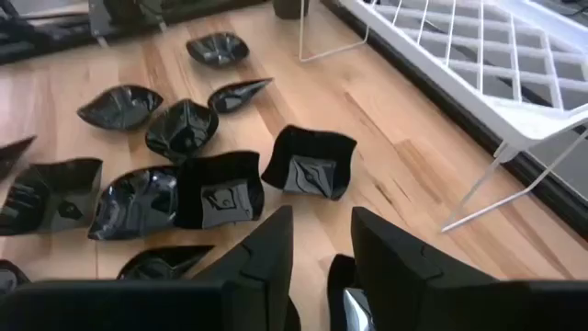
Query: Depth to the spot at (59, 96), please. In cm, please.
Result: The spot at (59, 96) appears at a camera distance of 44.0 cm.
Query: Report the depth value at the spot at (285, 161). In cm, please.
Result: Looking through the camera, the spot at (285, 161) is about 32.7 cm away.
Query: distance from the spot at (564, 173) to the spot at (383, 165)? In cm, please.
Result: As the crow flies, the spot at (564, 173) to the spot at (383, 165) is 19.2 cm.
Query: Of the spot at (301, 219) and the spot at (246, 71), which is a longer way from the camera?
Result: Comparing how far the spot at (301, 219) and the spot at (246, 71) are from the camera, the farther is the spot at (246, 71).
